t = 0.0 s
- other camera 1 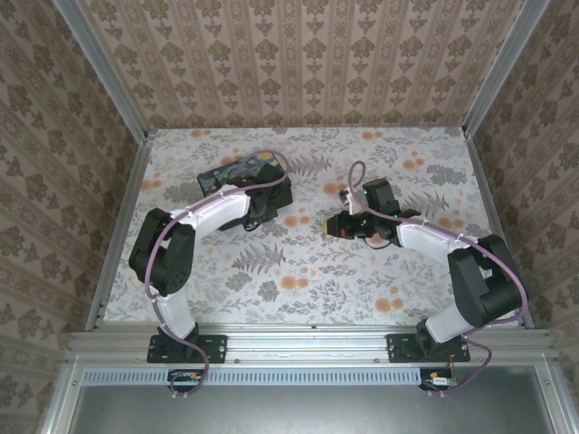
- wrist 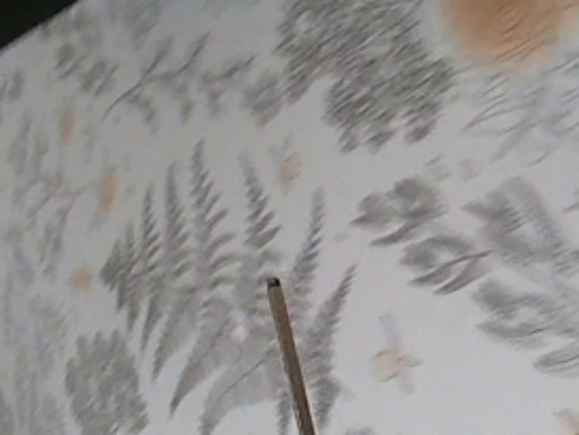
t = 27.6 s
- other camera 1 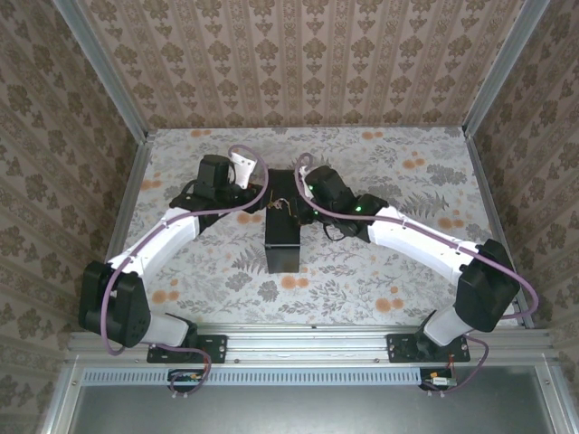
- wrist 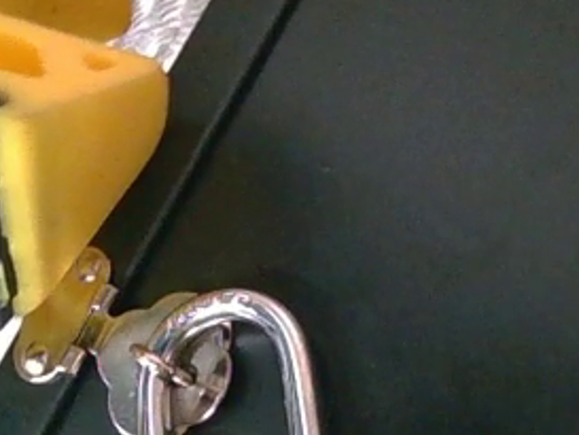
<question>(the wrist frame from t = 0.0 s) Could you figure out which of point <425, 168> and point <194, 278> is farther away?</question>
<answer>point <194, 278></answer>
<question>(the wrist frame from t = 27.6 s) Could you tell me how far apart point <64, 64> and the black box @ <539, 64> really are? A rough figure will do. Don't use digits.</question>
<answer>seven centimetres</answer>
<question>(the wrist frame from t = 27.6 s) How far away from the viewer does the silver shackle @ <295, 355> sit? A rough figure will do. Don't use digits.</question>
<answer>eleven centimetres</answer>
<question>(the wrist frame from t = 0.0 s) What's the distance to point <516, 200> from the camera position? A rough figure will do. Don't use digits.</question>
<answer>twenty centimetres</answer>
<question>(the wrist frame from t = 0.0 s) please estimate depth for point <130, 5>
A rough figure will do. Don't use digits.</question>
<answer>thirty-six centimetres</answer>
